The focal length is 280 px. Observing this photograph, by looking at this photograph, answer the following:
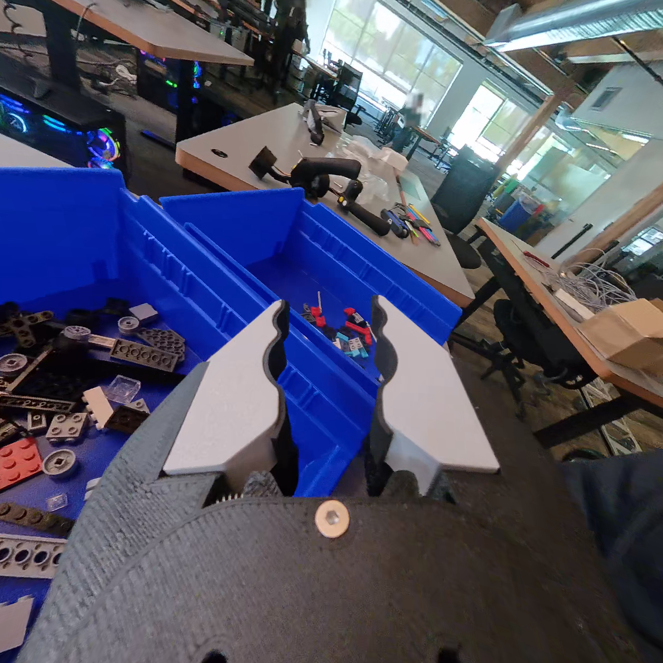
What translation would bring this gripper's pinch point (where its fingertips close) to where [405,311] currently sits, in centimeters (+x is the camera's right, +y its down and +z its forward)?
(10.2, -1.2, 23.5)

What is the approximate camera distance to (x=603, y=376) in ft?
2.690

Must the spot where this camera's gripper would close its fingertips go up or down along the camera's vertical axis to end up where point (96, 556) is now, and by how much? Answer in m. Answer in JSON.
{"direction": "down", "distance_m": 0.056}

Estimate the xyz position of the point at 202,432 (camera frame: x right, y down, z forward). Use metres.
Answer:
(-0.033, 0.025, 0.070)

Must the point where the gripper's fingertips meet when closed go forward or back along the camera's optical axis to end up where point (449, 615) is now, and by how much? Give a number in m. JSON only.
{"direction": "back", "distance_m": 0.112}

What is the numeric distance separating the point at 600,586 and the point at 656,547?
329 mm

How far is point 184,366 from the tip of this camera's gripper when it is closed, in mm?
171

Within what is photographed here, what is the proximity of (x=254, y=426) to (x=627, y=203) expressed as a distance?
6554mm

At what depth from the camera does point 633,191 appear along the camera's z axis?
4.270 meters

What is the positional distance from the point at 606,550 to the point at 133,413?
0.433m

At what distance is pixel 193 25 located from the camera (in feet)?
5.532

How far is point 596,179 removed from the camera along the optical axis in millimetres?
4860

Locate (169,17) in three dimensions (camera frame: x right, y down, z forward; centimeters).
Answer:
(-87.0, -168.3, 148.9)

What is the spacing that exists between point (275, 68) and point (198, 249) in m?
5.607

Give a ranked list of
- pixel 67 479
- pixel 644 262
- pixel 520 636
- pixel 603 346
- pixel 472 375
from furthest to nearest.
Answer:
pixel 644 262 → pixel 603 346 → pixel 67 479 → pixel 472 375 → pixel 520 636

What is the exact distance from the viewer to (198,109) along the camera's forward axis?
1762 mm

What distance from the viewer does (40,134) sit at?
0.970 metres

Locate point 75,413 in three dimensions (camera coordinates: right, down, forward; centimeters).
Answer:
(-17.1, 5.5, 18.6)

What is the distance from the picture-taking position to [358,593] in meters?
0.042

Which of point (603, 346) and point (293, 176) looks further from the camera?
point (603, 346)

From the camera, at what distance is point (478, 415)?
0.243 feet

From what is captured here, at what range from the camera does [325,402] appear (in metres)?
0.202

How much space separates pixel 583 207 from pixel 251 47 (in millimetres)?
5991

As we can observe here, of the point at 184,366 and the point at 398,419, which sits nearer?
the point at 398,419

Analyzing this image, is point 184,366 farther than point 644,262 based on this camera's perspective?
No

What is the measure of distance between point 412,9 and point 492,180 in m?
5.410

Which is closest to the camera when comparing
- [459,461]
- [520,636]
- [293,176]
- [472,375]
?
[520,636]
